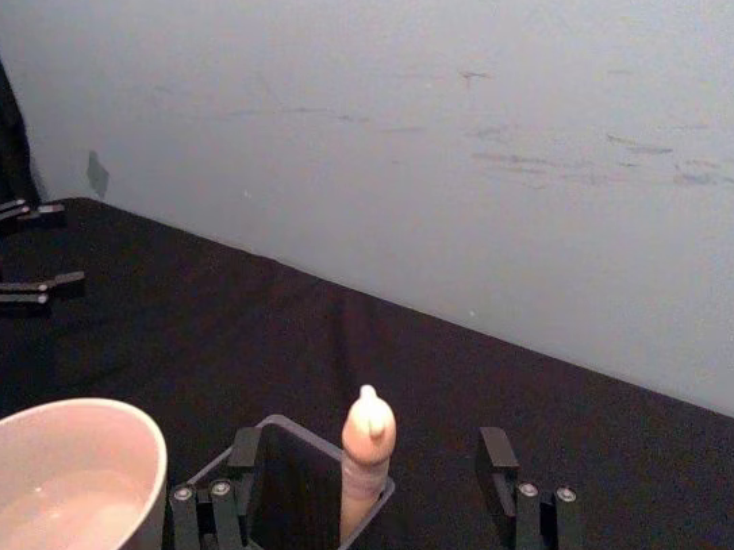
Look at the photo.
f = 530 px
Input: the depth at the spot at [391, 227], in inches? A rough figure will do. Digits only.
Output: 20
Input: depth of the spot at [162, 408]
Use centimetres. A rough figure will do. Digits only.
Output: 40
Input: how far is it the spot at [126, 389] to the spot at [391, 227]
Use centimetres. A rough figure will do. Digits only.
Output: 27
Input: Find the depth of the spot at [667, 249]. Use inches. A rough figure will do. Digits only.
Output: 15
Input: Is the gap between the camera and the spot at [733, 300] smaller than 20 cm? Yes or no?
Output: no
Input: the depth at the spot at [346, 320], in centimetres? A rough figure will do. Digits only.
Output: 50
